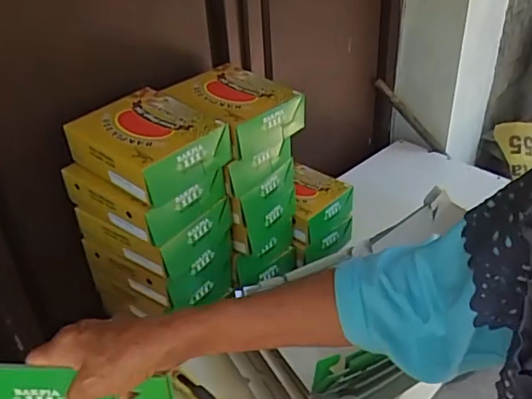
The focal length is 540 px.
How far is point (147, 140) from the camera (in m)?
0.646
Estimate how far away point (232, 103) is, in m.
0.719
